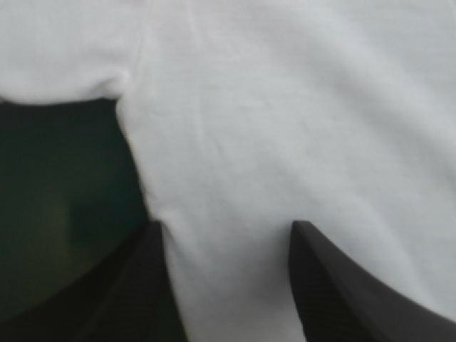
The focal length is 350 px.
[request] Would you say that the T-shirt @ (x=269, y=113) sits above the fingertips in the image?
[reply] Yes.
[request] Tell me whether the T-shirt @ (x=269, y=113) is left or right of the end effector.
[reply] Right.
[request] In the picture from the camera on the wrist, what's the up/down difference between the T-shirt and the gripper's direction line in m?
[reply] Up by 0.042 m.
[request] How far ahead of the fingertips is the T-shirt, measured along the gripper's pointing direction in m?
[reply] 0.016 m.
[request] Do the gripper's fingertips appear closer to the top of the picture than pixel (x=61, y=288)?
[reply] Yes.
